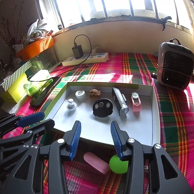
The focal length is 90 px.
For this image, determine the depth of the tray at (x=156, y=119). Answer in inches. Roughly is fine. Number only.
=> 6
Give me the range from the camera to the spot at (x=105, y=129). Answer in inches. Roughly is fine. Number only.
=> 7
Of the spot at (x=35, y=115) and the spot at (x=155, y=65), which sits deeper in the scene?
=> spot at (x=155, y=65)
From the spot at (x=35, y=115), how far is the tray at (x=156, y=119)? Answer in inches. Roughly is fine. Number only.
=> 9
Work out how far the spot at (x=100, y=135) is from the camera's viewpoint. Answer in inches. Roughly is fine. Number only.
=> 7
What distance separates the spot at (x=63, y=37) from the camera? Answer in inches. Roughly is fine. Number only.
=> 19
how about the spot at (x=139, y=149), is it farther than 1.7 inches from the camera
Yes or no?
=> Yes.
